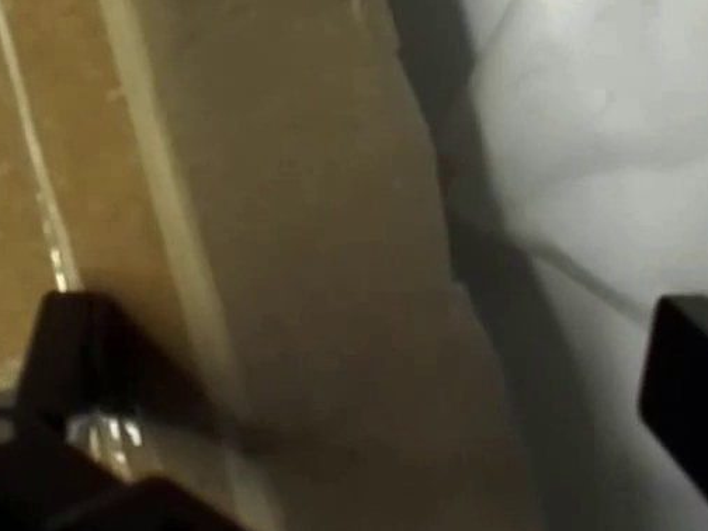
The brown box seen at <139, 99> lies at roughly 5.3in from the camera.
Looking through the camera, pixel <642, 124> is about 6.9in away.
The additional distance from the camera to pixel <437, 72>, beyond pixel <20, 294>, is 1.2in.
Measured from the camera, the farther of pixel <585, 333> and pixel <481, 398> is pixel <585, 333>.
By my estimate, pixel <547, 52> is 7.0in from the camera.
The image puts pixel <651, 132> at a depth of 6.9in.
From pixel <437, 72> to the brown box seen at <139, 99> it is 2.8in.
